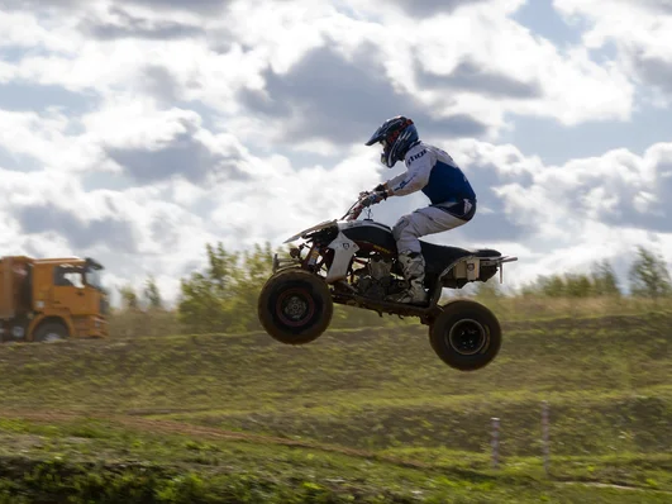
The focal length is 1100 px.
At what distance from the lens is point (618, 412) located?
2796cm

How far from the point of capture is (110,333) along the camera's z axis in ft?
140

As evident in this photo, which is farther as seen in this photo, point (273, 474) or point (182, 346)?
point (182, 346)

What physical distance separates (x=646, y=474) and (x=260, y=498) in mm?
13242

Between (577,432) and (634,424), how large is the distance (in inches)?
63.9

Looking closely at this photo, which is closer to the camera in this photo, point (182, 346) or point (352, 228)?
point (352, 228)

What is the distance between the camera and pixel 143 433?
1885cm

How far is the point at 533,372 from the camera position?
3243 cm

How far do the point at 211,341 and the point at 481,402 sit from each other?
1018 cm

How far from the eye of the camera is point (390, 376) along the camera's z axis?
3225cm

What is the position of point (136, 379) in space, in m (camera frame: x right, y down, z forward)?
(-5.91, 3.76, 32.48)

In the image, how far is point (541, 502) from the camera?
17916 millimetres

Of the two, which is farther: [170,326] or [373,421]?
[170,326]

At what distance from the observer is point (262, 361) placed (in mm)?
33316

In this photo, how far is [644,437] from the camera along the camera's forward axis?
2696cm

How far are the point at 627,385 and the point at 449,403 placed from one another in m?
6.15

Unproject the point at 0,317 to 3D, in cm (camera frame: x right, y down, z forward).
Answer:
(-1266, 246, 4149)

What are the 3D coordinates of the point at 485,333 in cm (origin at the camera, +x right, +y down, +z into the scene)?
(208, 114, 1532)

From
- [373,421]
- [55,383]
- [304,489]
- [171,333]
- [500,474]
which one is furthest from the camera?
[171,333]

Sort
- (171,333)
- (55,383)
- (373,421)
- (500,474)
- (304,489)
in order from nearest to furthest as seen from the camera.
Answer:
(304,489), (500,474), (373,421), (55,383), (171,333)

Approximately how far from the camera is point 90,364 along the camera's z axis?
33544 mm

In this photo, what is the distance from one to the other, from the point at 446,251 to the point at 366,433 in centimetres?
1210

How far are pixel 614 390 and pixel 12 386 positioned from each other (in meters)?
17.3
